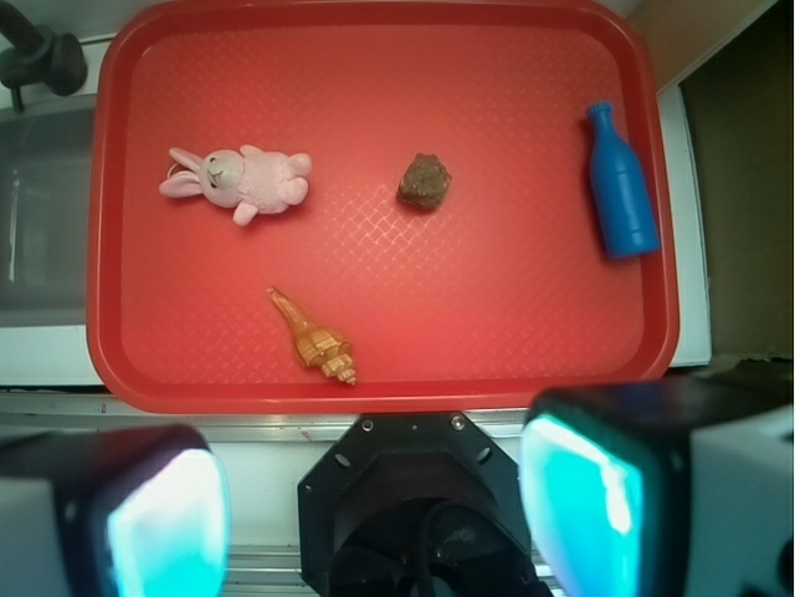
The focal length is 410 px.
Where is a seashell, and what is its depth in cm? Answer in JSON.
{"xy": [317, 340], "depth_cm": 25.9}
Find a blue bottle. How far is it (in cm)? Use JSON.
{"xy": [621, 185], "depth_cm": 26.9}
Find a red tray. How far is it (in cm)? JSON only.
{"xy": [386, 387], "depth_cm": 27.7}
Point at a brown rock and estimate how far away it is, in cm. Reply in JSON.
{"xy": [425, 183], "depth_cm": 26.0}
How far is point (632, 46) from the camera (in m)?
0.28
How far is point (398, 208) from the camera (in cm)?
28.8
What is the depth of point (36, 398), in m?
0.28
